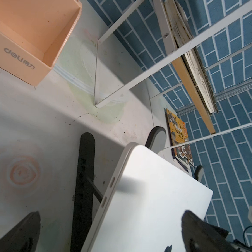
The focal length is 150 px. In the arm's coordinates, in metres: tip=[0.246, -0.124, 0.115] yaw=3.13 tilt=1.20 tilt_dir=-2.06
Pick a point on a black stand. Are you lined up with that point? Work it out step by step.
Black stand: pixel (84, 171)
Where the gripper would land if lowered straight down: (34, 211)
Gap right in the image ≈ 0.055 m
Gap up in the image ≈ 0.048 m
Image right, in the arm's axes = (cos(yaw), sin(yaw)) = (cos(3.13), sin(3.13)) = (-1.000, 0.012)
Image up, in the arm's axes = (-sin(yaw), cos(yaw)) = (-0.012, -1.000)
Move = gap right × image right + gap up × image up = 0.055 × (-1.000, 0.012) + 0.048 × (-0.012, -1.000) = (-0.056, -0.047) m
Target = tip + move = (0.246, -0.124) + (-0.056, -0.047) = (0.190, -0.171) m
Distance to move = √((-0.056)² + (-0.047)²) = 0.073 m
Lined up (within 0.02 m)? 0.073 ≥ 0.02, so no
